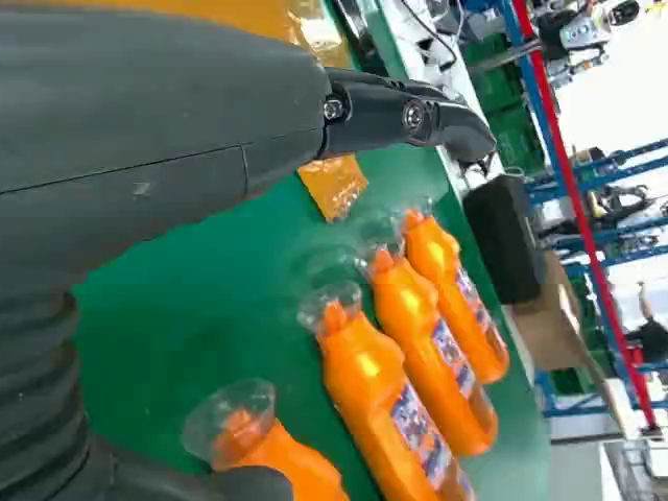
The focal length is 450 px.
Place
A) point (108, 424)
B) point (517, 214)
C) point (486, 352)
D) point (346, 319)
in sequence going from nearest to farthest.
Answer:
point (108, 424) < point (346, 319) < point (486, 352) < point (517, 214)

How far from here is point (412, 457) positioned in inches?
15.35

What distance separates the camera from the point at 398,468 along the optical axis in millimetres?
386

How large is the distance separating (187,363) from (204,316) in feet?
0.118

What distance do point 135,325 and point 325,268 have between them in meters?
0.203

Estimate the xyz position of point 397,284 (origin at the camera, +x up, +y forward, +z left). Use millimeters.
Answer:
(-36, 470, -68)

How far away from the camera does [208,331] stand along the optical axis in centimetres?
33.9

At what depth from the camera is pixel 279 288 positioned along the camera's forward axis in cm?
40.6

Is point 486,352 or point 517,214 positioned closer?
point 486,352

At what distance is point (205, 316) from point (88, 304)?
81mm

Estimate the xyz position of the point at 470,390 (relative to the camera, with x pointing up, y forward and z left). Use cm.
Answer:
(-16.1, 49.7, -15.6)

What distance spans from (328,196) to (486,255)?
45.6 centimetres

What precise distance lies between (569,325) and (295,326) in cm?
70.4

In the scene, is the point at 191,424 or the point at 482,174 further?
the point at 482,174

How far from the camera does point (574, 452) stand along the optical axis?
147.5 centimetres

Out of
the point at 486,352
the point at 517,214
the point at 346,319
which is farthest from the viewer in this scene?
the point at 517,214

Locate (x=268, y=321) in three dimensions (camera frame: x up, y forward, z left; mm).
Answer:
(-60, 385, 54)

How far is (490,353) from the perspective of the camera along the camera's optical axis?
0.584m

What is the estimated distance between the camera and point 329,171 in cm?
49.6

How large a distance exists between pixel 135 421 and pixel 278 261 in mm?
175

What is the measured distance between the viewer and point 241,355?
0.355m

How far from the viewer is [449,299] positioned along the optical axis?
0.555 metres

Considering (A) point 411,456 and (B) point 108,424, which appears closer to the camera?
(B) point 108,424
